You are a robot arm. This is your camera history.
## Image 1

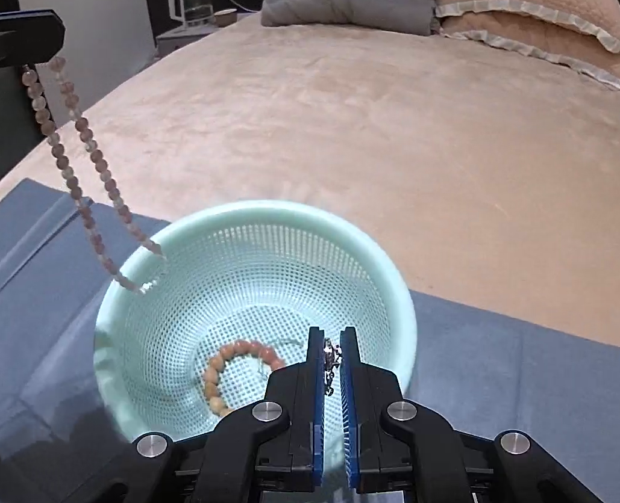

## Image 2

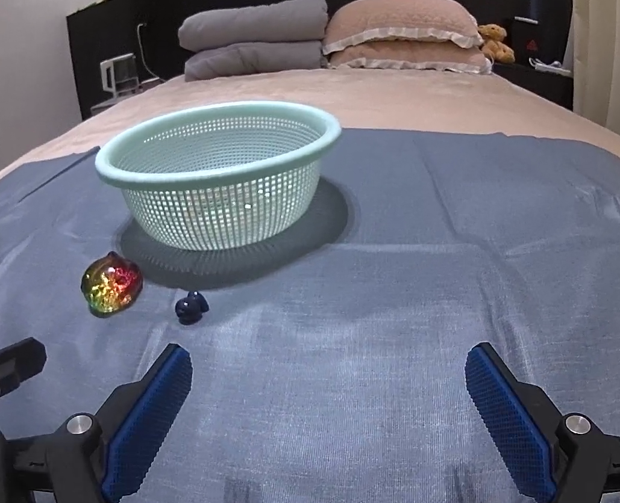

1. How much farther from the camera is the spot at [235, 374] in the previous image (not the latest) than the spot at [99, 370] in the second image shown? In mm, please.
85
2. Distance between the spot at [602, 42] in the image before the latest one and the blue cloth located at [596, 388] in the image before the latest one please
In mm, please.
1061
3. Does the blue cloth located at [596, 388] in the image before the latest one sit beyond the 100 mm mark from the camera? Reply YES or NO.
YES.
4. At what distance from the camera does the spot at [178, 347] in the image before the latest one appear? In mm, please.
276
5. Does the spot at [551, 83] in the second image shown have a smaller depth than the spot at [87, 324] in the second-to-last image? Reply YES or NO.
NO.
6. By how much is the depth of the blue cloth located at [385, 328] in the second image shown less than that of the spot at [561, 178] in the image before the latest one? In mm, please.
223
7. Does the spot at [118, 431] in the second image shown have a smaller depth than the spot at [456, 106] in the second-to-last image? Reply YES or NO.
YES.
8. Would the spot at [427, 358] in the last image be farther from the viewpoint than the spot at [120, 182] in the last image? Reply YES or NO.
NO.
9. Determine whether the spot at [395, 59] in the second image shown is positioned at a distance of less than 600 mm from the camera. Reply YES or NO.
NO.
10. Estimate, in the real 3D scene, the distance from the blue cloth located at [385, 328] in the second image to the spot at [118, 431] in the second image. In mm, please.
151
